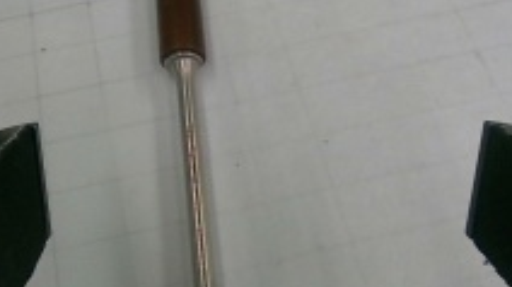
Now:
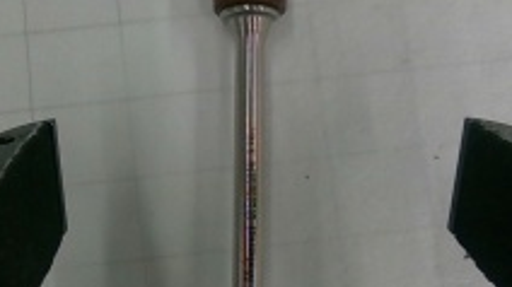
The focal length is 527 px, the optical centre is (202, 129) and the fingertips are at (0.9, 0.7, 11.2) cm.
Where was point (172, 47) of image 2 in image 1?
[136, 93]
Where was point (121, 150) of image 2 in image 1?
[103, 165]
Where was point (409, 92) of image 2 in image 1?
[301, 104]
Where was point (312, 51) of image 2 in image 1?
[231, 86]
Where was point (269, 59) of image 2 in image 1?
[200, 90]
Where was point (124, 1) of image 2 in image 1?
[103, 70]
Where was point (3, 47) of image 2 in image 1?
[23, 106]
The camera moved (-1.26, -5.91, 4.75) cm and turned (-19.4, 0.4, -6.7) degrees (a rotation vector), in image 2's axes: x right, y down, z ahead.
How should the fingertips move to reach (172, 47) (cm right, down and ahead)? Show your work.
Match in image 1: (136, 93)
Lens distortion: small
Without the rotation = (136, 93) rotated by (19.4, -0.4, 6.7) degrees = (142, -107)
Parallax in y = -107 − 47 = -154 px
Pixels from centre = -107 − 129 = -236 px
Depth = (focal length × move down − pixels from centre × move ahead) ÷ parallax = (527 × (-5.91) − (-236) × 4.75) ÷ (-154) = (-3114.57 − (-1121)) ÷ (-154) = -1993.57 ÷ (-154) = 12.9 cm
Right of the camera = (x − centre x) × depth ÷ focal length = (172 − 202) × 12.9 ÷ 527 = -0.7 cm
Down from the camera = (y − centre y) × depth ÷ focal length = (47 − 129) × 12.9 ÷ 527 = -2.0 cm
From the fingertips = (right, down, depth) − fingertips = (-0.7, -2.0, 12.9) − (0.9, 0.7, 11.2) = (-1.6, -2.7, 1.7) cm
Between the fingers? no
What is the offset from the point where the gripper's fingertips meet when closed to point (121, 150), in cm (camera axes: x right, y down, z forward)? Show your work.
Match in image 1: (103, 165)
Lens distortion: small
Without the rotation = (103, 165) rotated by (19.4, -0.4, 6.7) degrees = (102, -30)
Parallax in y = -30 − 150 = -180 px
Pixels from centre = -30 − 129 = -159 px
Depth = (focal length × move down − pixels from centre × move ahead) ÷ parallax = (527 × (-5.91) − (-159) × 4.75) ÷ (-180) = (-3114.57 − (-755.25)) ÷ (-180) = -2359.32 ÷ (-180) = 13.1 cm
Right of the camera = (x − centre x) × depth ÷ focal length = (121 − 202) × 13.1 ÷ 527 = -2.0 cm
Down from the camera = (y − centre y) × depth ÷ focal length = (150 − 129) × 13.1 ÷ 527 = 0.5 cm
From the fingertips = (right, down, depth) − fingertips = (-2.0, 0.5, 13.1) − (0.9, 0.7, 11.2) = (-2.9, -0.2, 1.9) cm
Between the fingers? no
